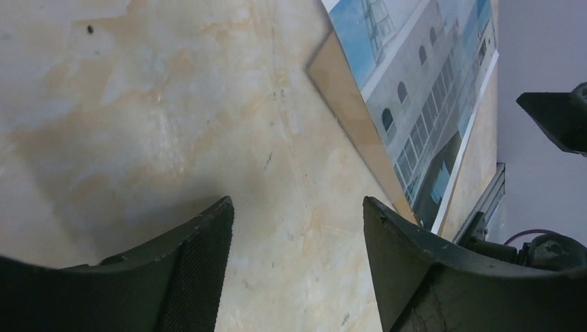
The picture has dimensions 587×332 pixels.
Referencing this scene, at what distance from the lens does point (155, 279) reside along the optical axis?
0.224ft

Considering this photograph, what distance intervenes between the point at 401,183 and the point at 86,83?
0.839 ft

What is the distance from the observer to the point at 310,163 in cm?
19.6

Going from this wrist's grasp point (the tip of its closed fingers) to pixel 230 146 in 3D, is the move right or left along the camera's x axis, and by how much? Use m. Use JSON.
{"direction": "left", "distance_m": 0.034}

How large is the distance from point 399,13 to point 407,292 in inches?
9.69

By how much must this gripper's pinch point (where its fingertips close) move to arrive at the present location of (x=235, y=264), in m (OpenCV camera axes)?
(-0.033, 0.033, 0.009)

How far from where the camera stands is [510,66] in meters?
0.586

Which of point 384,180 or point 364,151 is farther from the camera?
point 384,180

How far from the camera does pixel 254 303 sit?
0.170 metres

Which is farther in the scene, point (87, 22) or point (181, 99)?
point (181, 99)

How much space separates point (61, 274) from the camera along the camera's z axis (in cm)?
4.2

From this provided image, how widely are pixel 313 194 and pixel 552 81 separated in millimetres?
612

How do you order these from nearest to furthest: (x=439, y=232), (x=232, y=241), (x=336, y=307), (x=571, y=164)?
(x=232, y=241) → (x=336, y=307) → (x=439, y=232) → (x=571, y=164)

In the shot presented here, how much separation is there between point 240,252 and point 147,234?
2.02 inches

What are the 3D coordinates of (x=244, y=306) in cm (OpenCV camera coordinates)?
(-3.0, 7.8, 16.5)

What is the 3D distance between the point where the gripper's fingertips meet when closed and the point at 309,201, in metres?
0.050

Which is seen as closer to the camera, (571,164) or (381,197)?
(381,197)

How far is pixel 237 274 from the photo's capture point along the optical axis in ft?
0.524

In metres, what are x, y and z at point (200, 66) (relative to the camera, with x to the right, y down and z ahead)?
(-0.045, -0.045, 0.135)

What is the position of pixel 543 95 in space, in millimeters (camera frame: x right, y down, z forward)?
(267, -77, 322)

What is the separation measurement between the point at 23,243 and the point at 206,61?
0.096 m

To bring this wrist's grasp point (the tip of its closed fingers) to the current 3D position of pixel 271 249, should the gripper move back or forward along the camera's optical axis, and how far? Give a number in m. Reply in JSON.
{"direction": "forward", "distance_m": 0.028}

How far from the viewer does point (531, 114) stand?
32.9 centimetres

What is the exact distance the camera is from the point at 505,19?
0.564 m

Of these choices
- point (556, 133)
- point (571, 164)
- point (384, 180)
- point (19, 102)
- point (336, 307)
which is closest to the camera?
point (19, 102)

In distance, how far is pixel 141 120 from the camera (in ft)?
0.391

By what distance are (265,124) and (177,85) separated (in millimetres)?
51
